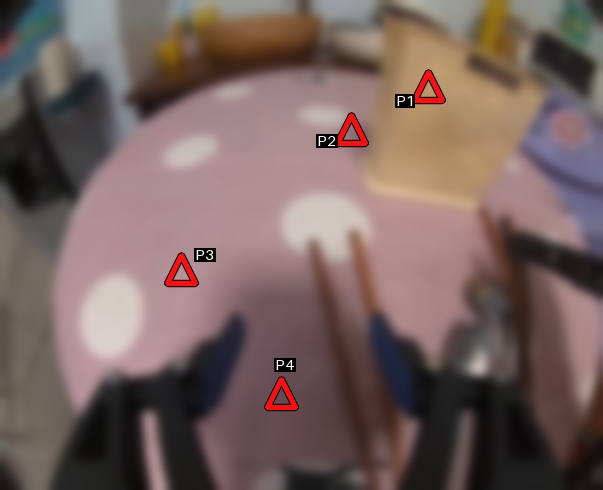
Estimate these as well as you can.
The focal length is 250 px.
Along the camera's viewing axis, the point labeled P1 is 127 mm out.
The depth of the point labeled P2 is 294 mm.
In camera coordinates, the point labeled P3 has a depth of 168 mm.
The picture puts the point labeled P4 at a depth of 123 mm.
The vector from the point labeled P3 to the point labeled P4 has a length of 112 mm.
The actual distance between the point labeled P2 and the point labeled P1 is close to 173 mm.
